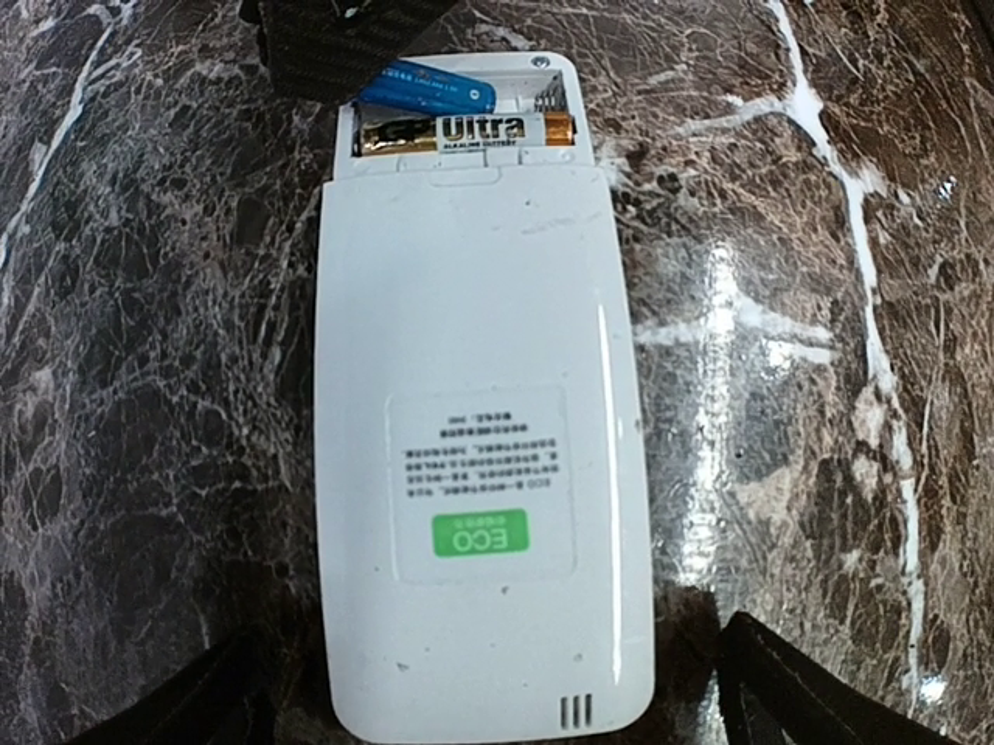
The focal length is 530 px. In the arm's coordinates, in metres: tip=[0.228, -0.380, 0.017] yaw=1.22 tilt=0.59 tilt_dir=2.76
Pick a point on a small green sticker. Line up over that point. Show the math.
Small green sticker: pixel (471, 534)
Going straight down, the gripper lands at: (496, 656)
Gap right in the picture ≈ -0.005 m
Gap up in the picture ≈ 0.027 m
Picture right, in the arm's axes = (cos(yaw), sin(yaw)) = (cos(1.22), sin(1.22)) = (0.344, 0.939)
Picture up, in the arm's axes = (-sin(yaw), cos(yaw)) = (-0.939, 0.344)
Move = gap right × picture right + gap up × picture up = -0.005 × (0.344, 0.939) + 0.027 × (-0.939, 0.344) = (-0.027, 0.005) m
Goal = tip + move = (0.228, -0.380) + (-0.027, 0.005) = (0.201, -0.375) m
Length of the move = √((-0.027)² + 0.005²) = 0.027 m
Lined up to begin with (within 0.02 m)? 0.027 ≥ 0.02, so no
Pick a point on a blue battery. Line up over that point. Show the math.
Blue battery: pixel (409, 86)
Going straight down, the gripper lands at: (496, 656)
Gap right in the picture ≈ -0.016 m
Gap up in the picture ≈ 0.111 m
Picture right, in the arm's axes = (cos(yaw), sin(yaw)) = (cos(1.22), sin(1.22)) = (0.344, 0.939)
Picture up, in the arm's axes = (-sin(yaw), cos(yaw)) = (-0.939, 0.344)
Move = gap right × picture right + gap up × picture up = -0.016 × (0.344, 0.939) + 0.111 × (-0.939, 0.344) = (-0.110, 0.023) m
Goal = tip + move = (0.228, -0.380) + (-0.110, 0.023) = (0.118, -0.357) m
Length of the move = √((-0.110)² + 0.023²) = 0.112 m
Lined up to begin with (within 0.02 m)? 0.112 ≥ 0.02, so no
